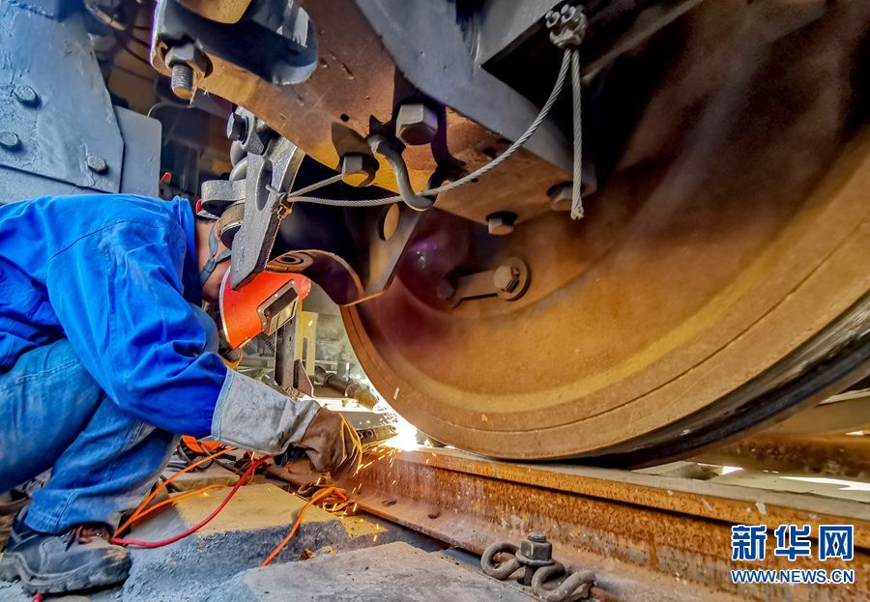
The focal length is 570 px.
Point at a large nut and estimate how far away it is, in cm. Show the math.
Location: (186, 68)
Endpoints: (185, 99), (186, 43)
Span in pixels = sqrt((186 - 185)**2 + (99 - 43)**2) = 56 px
Physical span ~ 7.8 cm
Distance = focal length * physical span / span in pixels = 570 * 7.8 / 56 = 79.4 cm
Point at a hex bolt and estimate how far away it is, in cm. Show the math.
Location: (535, 555)
Endpoints: (525, 585), (541, 532)
Span in pixels = sqrt((541 - 525)**2 + (585 - 532)**2) = 55 px
Physical span ~ 8.8 cm
Distance = focal length * physical span / span in pixels = 570 * 8.8 / 55 = 91.2 cm
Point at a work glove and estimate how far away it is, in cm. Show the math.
Location: (282, 424)
Endpoints: (218, 401), (362, 453)
Span in pixels = sqrt((362 - 218)**2 + (453 - 401)**2) = 153 px
Physical span ~ 32.9 cm
Distance = focal length * physical span / span in pixels = 570 * 32.9 / 153 = 122.6 cm
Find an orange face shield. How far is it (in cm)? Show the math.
Location: (260, 304)
Endpoints: (223, 325), (308, 279)
Span in pixels = sqrt((308 - 223)**2 + (325 - 279)**2) = 97 px
Physical span ~ 26.0 cm
Distance = focal length * physical span / span in pixels = 570 * 26.0 / 97 = 152.8 cm
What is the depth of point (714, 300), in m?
0.997
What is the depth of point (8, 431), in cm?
120.8
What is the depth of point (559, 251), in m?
1.235
